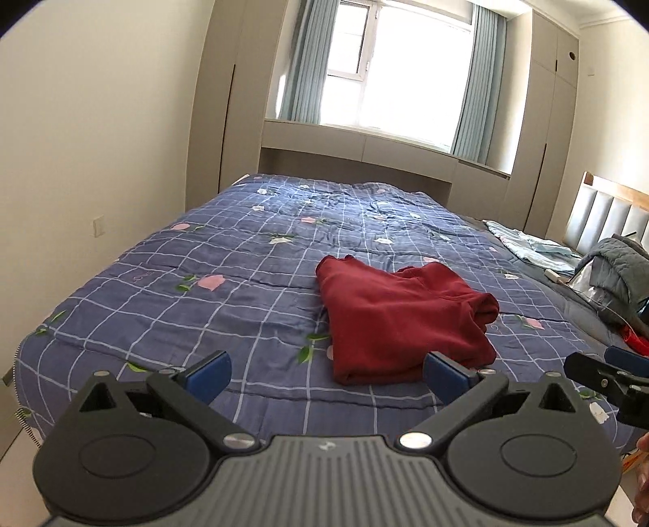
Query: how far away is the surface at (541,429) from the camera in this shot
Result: In this image, the depth of the surface at (541,429) is roughly 5cm.
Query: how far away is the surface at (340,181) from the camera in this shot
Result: In this image, the depth of the surface at (340,181) is roughly 210cm.
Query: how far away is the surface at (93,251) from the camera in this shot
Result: In this image, the depth of the surface at (93,251) is roughly 110cm.
